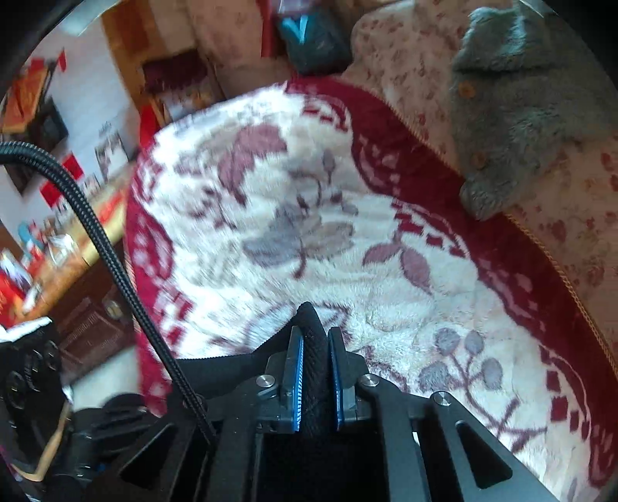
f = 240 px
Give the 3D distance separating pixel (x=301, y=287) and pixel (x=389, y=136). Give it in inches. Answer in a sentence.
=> Measured in 3D, the distance from pixel (x=301, y=287) to pixel (x=389, y=136) is 11.4 inches.
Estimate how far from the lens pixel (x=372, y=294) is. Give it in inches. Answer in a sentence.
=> Looking through the camera, pixel (x=372, y=294) is about 7.9 inches away.
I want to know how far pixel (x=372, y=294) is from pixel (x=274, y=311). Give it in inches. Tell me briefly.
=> Straight-line distance, pixel (x=372, y=294) to pixel (x=274, y=311): 3.4 inches.
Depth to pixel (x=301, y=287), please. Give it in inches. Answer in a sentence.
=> Pixel (x=301, y=287) appears at a camera distance of 8.5 inches.
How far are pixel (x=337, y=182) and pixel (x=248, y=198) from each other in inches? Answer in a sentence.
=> The 3D distance between pixel (x=337, y=182) and pixel (x=248, y=198) comes to 5.0 inches.
